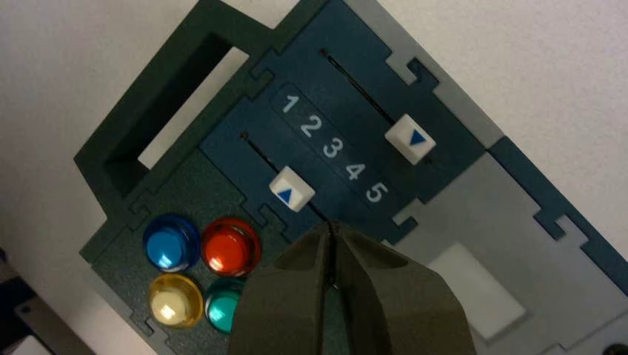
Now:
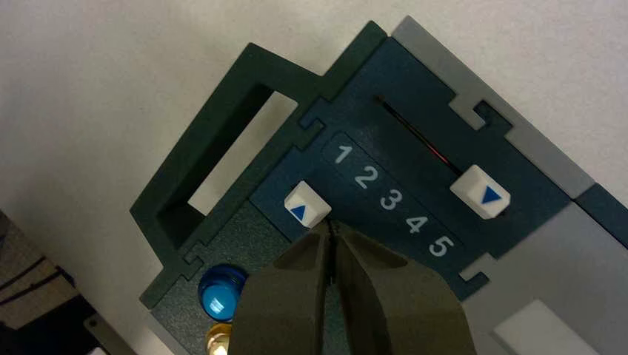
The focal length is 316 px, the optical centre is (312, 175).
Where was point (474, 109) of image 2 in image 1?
[407, 65]
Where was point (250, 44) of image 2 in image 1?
out of view
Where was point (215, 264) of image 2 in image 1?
[162, 213]
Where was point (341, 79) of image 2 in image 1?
[291, 33]
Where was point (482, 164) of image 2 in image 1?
[412, 113]
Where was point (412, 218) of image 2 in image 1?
[351, 165]
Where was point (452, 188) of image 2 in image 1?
[386, 136]
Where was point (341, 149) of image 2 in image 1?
[289, 99]
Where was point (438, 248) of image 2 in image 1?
[374, 194]
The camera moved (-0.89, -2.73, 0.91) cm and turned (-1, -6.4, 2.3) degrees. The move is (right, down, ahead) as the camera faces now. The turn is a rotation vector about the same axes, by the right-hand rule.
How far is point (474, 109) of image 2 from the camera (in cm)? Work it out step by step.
Same point in image 1: (407, 65)
Lens distortion: small
Without the rotation = (407, 65) rotated by (1, 6.4, -2.3) degrees = (443, 50)
Parallax in y = 50 - 109 = -59 px
Pixels from centre = 50 - 175 = -125 px
Depth = (focal length × move down - pixels from centre × move ahead) / parallax = (316 × (-2.73) - (-125) × 0.91) / (-59) = (-862.68 - (-113.75)) / (-59) = -748.93 / (-59) = 12.7 cm
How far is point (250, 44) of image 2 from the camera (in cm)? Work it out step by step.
Same point in image 1: out of view, so can't triangulate
Estimated depth ≈ 14.4 cm
